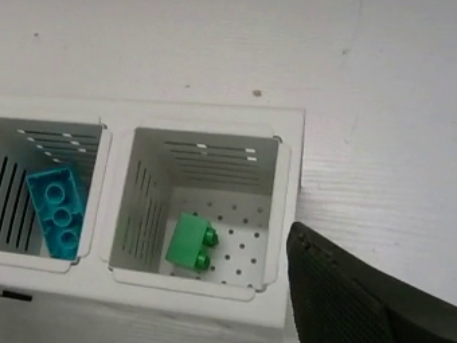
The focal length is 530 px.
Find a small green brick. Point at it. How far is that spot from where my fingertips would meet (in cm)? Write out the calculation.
Where the fingertips would meet: at (139, 234), depth ≈ 14.9 cm
Small green brick: at (195, 234), depth ≈ 32.7 cm
Ahead = object depth - fingertip depth = 32.7 - 14.9 = 17.8 cm
Right of the fingertips ≈ 2.7 cm
Down from the fingertips ≈ 2.0 cm
Distance = √(ahead² + right² + down²) = √(17.8² + 2.7² + 2.0²) = 18.1 cm
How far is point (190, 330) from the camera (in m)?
0.366
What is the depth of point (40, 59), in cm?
46.4
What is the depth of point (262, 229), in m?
0.351
